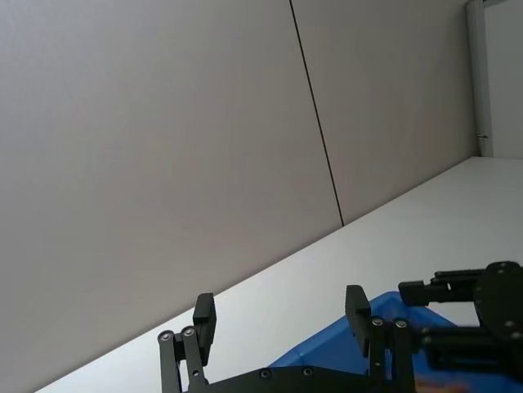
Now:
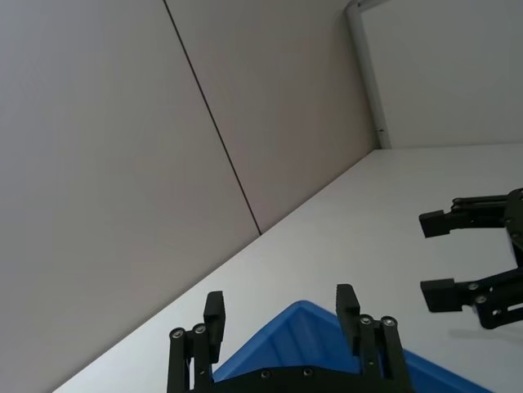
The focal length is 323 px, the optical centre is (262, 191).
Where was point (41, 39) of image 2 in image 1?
[185, 29]
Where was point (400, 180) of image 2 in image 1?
[500, 192]
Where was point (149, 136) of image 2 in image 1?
[258, 121]
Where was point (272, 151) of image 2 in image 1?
[366, 146]
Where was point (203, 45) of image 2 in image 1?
[316, 38]
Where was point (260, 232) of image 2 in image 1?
[343, 224]
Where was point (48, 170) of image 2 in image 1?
[176, 142]
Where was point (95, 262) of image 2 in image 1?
[201, 226]
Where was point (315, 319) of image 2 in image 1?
[407, 311]
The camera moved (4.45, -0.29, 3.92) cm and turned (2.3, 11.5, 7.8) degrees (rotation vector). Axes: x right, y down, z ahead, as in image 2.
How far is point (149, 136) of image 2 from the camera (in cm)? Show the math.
Match in image 1: (258, 121)
Lens distortion: small
Corrected for the turn = (258, 121) rotated by (-2.3, -11.5, -7.8) degrees = (184, 139)
Shift in x = 184 - 149 = 35 px
Pixels from centre = 184 - 262 = -78 px
Depth = (focal length * move right - pixels from centre * move ahead) / shift = (323 * 4.45 - (-78) * 3.92) / 35 = (1437.35 - (-305.76)) / 35 = 1743.11 / 35 = 49.8 cm
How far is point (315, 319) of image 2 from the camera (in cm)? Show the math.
Match in image 1: (407, 311)
Lens distortion: small
Corrected for the turn = (407, 311) rotated by (-2.3, -11.5, -7.8) degrees = (351, 301)
Shift in x = 351 - 315 = 36 px
Pixels from centre = 351 - 262 = 89 px
Depth = (focal length * move right - pixels from centre * move ahead) / shift = (323 * 4.45 - 89 * 3.92) / 36 = (1437.35 - 348.88) / 36 = 1088.47 / 36 = 30.2 cm
